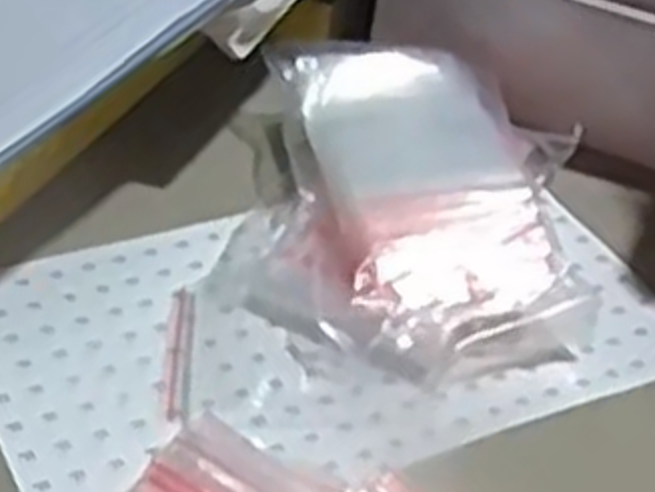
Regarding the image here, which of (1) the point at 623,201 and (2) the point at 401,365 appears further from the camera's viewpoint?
(1) the point at 623,201

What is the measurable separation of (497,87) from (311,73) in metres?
0.07

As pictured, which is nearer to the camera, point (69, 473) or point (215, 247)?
point (69, 473)

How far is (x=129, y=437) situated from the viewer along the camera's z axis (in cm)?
42.5

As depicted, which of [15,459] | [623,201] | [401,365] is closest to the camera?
[15,459]

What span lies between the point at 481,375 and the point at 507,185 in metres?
0.07

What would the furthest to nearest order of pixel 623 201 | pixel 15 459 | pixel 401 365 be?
pixel 623 201 > pixel 401 365 > pixel 15 459

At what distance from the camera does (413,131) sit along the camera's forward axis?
20.36 inches

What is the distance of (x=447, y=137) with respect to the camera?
514 millimetres

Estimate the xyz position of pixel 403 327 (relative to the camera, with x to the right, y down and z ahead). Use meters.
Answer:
(0.024, 0.026, 0.454)

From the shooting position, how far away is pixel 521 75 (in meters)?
0.56

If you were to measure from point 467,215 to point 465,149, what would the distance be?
39mm

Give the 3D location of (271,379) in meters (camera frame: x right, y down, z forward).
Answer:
(-0.018, 0.042, 0.448)

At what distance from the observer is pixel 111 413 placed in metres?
0.43

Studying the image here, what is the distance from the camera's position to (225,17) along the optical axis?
47.5 centimetres

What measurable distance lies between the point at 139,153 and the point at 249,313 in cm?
12.3

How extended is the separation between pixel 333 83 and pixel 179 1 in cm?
9.7

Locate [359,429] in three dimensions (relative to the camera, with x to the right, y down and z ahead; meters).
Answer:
(0.009, 0.056, 0.440)

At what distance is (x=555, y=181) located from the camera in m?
0.55

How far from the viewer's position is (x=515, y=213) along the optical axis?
0.48 m

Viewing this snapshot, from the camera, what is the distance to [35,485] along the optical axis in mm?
403

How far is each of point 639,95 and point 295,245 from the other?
0.16 metres
